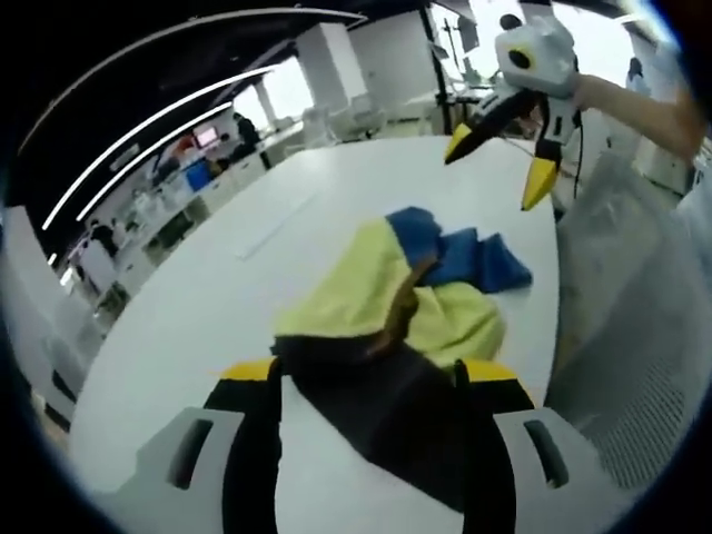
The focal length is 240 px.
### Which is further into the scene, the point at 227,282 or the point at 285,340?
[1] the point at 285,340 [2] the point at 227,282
2

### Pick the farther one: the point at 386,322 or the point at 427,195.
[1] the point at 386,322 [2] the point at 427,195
2

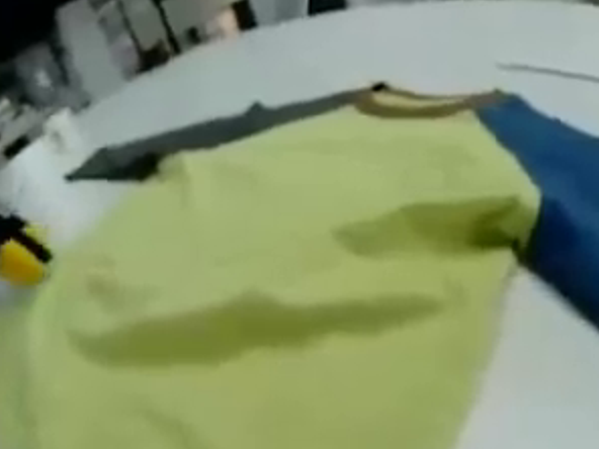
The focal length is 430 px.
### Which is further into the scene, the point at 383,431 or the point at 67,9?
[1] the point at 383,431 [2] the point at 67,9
2

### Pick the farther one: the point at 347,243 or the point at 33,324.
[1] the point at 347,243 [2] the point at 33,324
2

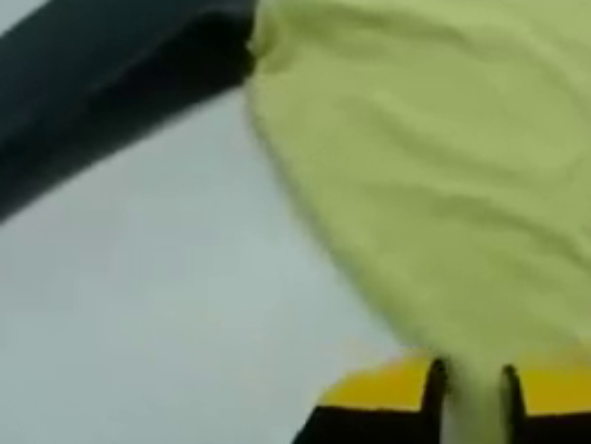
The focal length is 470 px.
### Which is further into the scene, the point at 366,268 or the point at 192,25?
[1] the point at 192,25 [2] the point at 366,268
1

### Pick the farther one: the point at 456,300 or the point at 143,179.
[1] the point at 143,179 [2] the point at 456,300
1

